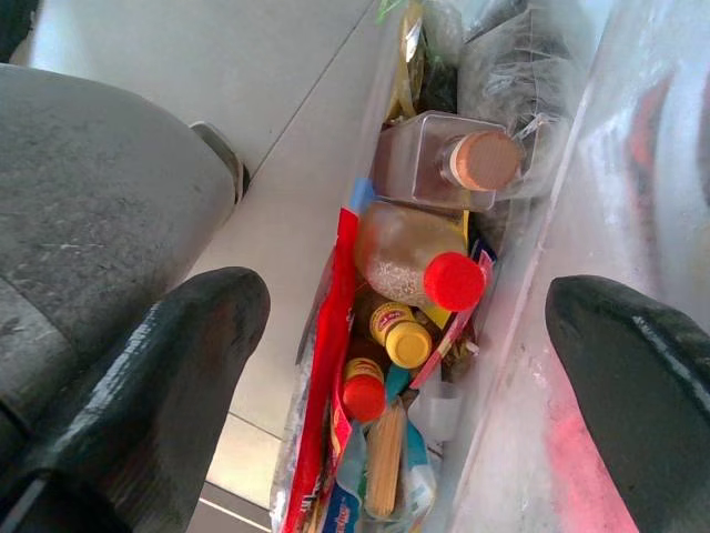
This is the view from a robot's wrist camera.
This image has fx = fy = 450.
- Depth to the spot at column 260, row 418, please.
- 723 millimeters
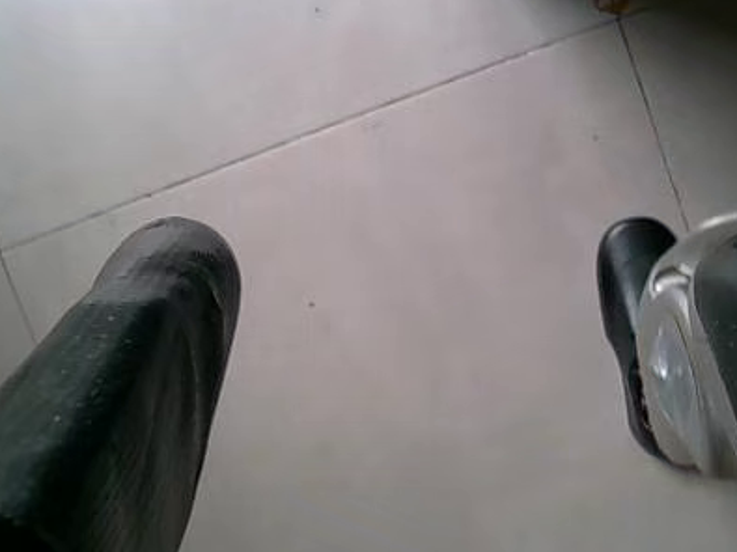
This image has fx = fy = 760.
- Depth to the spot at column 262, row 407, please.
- 685 millimeters
